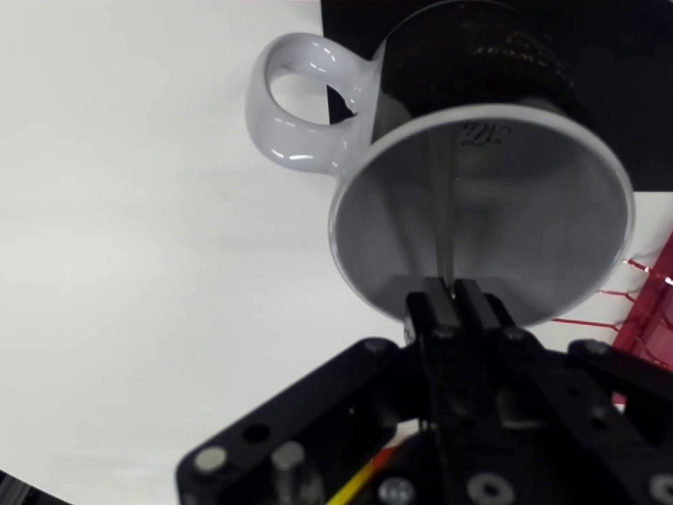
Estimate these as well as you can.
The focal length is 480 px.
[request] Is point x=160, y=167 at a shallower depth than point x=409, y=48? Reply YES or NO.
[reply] NO
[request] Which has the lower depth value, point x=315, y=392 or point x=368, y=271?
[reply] Point x=315, y=392
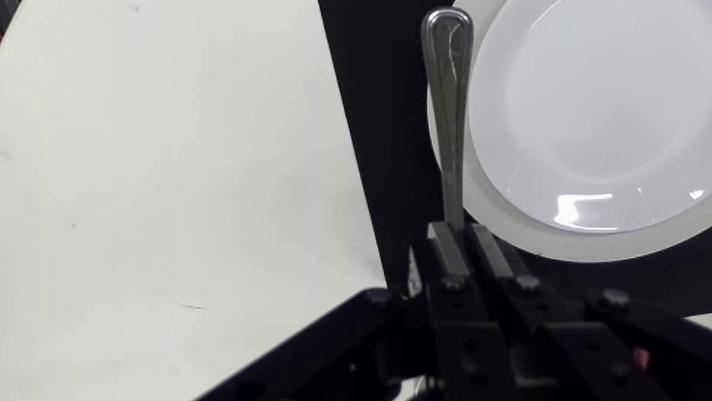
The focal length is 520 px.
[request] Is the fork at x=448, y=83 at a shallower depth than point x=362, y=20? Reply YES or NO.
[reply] YES
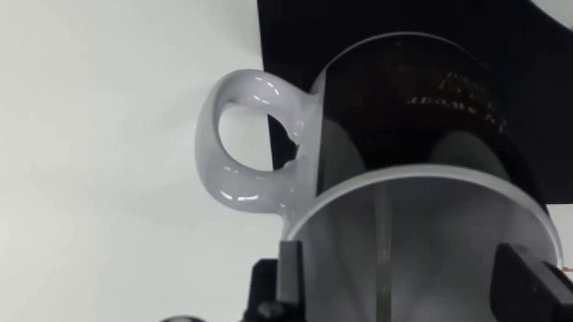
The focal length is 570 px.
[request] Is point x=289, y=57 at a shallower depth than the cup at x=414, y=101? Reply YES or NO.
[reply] NO
